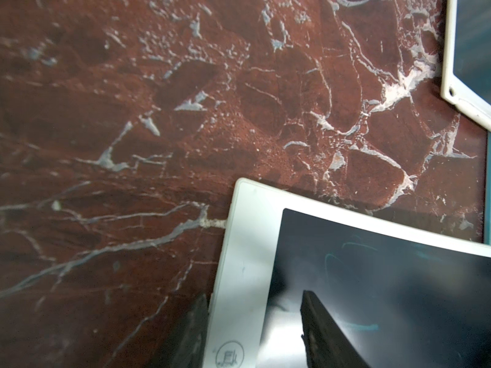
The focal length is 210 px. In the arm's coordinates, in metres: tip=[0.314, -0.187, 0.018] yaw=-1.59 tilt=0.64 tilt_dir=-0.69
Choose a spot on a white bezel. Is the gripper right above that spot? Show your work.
White bezel: pixel (260, 202)
Where the gripper would land: (246, 289)
Gap right in the image ~ 0.009 m
Gap up in the image ~ 0.041 m
Image right, in the arm's axes = (cos(yaw), sin(yaw)) = (cos(-1.59), sin(-1.59)) = (-0.019, -1.000)
Image up, in the arm's axes = (-sin(yaw), cos(yaw)) = (1.000, -0.019)
Move = gap right * image right + gap up * image up = 0.009 * (-0.019, -1.000) + 0.041 * (1.000, -0.019) = (0.041, -0.010) m
Target = tip + move = (0.314, -0.187) + (0.041, -0.010) = (0.355, -0.197) m
Length of the move = sqrt(0.041**2 + (-0.010)**2) = 0.042 m
Lined up (within 0.02 m)? 0.042 >= 0.02, so no
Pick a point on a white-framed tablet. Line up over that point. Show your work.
White-framed tablet: pixel (483, 75)
Where the gripper would land: (246, 289)
Gap right in the image ~ 0.237 m
Gap up in the image ~ 0.147 m
Image right, in the arm's axes = (cos(yaw), sin(yaw)) = (cos(-1.59), sin(-1.59)) = (-0.019, -1.000)
Image up, in the arm's axes = (-sin(yaw), cos(yaw)) = (1.000, -0.019)
Move = gap right * image right + gap up * image up = 0.237 * (-0.019, -1.000) + 0.147 * (1.000, -0.019) = (0.142, -0.240) m
Target = tip + move = (0.314, -0.187) + (0.142, -0.240) = (0.456, -0.427) m
Length of the move = sqrt(0.142**2 + (-0.240)**2) = 0.279 m
Lined up before the move (within 0.02 m)? 0.279 >= 0.02, so no
